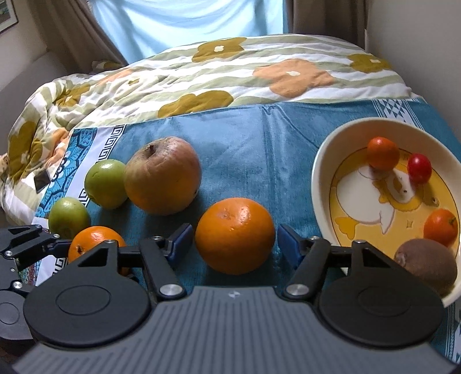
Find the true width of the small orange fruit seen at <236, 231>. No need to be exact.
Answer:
Approximately 5 centimeters.
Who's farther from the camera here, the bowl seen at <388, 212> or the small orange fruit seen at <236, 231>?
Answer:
The bowl is the farther one.
